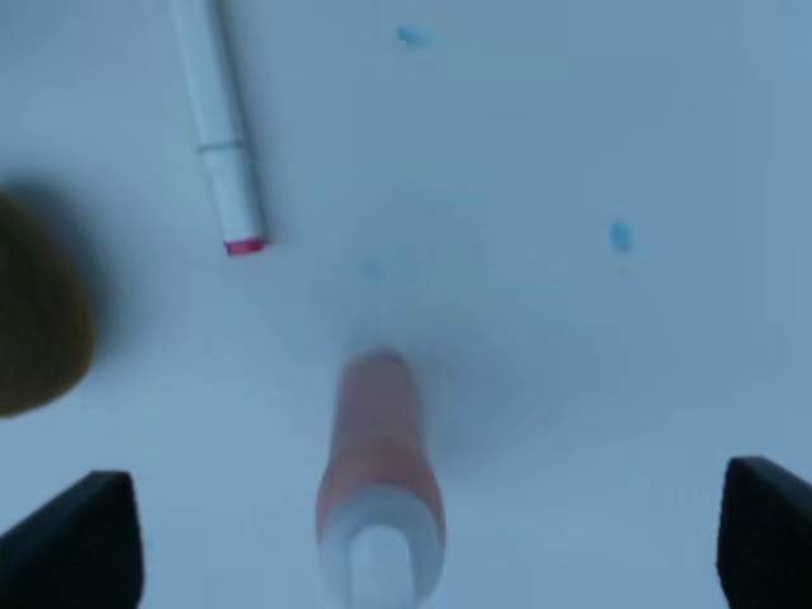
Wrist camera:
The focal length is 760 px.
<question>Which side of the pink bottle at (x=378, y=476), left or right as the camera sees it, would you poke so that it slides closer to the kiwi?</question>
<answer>right</answer>
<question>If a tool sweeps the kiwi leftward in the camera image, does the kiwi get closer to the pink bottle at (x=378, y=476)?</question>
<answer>no</answer>
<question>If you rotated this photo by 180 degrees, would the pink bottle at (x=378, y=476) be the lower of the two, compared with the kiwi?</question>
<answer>no</answer>
